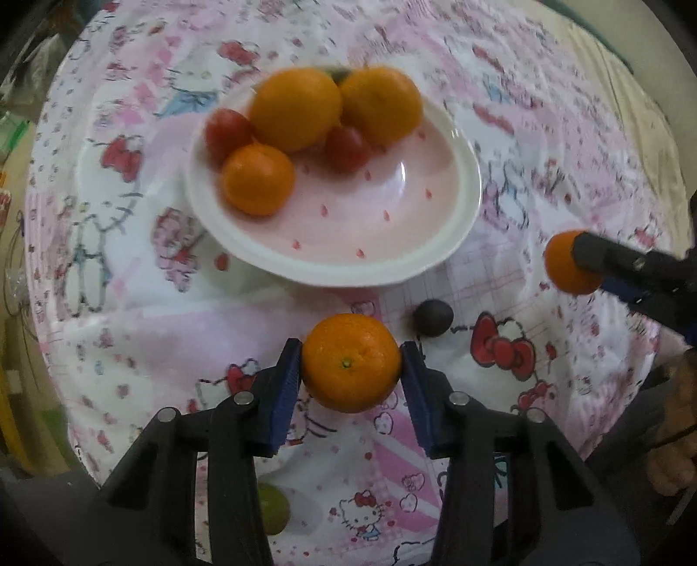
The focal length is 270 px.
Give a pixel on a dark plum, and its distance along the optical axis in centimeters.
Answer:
(433,318), 14.8 centimeters

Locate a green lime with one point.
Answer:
[274,507]

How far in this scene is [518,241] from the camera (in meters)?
0.181

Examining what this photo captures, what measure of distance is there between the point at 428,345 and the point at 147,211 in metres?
0.201

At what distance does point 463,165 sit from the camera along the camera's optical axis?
17.1cm

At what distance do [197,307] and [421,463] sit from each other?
159 mm

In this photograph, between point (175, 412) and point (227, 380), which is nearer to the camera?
point (175, 412)

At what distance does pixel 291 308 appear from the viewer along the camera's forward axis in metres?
0.147

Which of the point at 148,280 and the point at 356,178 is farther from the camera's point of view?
the point at 356,178

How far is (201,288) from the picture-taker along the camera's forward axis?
138 mm

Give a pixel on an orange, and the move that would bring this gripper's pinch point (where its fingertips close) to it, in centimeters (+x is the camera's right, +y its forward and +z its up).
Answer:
(350,361), offset (0.1, -2.9, 0.3)

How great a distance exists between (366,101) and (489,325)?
0.564ft

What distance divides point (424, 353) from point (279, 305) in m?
0.091

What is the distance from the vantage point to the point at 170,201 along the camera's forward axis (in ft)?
0.460

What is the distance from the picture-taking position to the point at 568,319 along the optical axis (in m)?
0.166

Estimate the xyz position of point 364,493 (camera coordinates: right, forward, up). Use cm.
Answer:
(0.8, 11.7, -12.2)

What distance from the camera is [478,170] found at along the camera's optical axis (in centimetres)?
16.5

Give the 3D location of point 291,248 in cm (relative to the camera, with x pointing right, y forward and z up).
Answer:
(-3.2, 14.3, 1.7)

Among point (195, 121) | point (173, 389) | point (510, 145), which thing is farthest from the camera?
point (510, 145)

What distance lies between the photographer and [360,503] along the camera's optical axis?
4.47 inches
